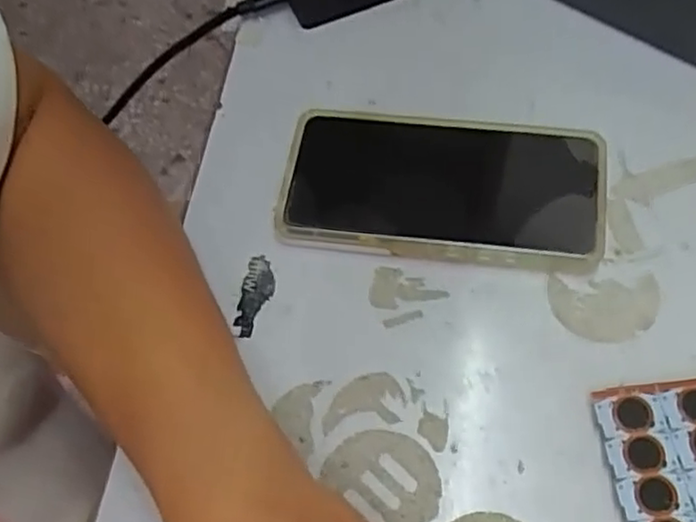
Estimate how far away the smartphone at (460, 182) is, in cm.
35.3
